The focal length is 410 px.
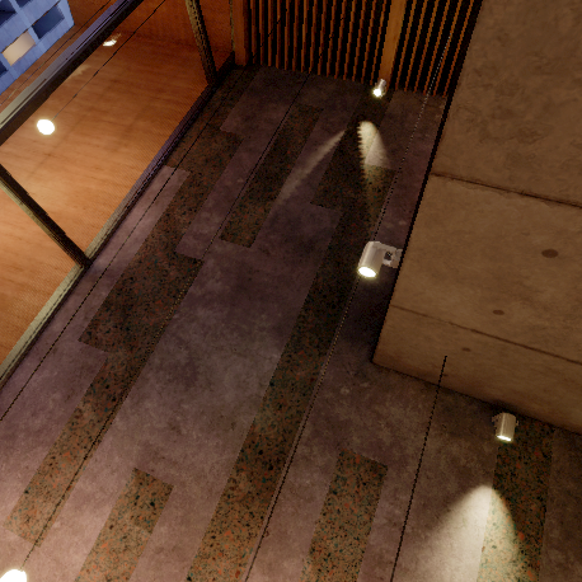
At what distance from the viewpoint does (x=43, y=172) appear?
6648 mm

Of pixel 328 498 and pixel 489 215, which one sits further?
pixel 328 498

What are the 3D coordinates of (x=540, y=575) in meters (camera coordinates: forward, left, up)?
(3.65, -2.27, -2.57)

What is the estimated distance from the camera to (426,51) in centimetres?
649

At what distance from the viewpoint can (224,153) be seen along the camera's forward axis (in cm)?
655

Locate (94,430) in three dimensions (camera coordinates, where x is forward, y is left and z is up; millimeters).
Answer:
(4584, 2212, -1571)

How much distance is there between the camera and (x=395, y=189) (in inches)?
233

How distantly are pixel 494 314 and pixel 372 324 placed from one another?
209 centimetres

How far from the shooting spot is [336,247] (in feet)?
18.1

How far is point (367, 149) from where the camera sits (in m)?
6.34

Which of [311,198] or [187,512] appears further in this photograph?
[311,198]

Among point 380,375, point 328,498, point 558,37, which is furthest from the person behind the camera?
point 380,375

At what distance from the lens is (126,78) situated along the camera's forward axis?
7695mm

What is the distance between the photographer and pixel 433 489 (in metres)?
4.04

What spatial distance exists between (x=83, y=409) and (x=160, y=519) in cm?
156

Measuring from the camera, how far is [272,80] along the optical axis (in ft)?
24.0

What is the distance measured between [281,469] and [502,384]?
236 centimetres

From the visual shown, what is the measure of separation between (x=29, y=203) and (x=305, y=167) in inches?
145

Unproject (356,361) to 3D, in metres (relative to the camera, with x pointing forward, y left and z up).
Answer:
(4.74, -0.77, -0.82)

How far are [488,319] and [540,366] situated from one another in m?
0.75

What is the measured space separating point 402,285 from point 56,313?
14.9 ft

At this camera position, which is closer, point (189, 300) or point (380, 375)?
point (380, 375)

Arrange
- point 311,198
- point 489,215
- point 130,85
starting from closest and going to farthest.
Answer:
point 489,215 → point 311,198 → point 130,85
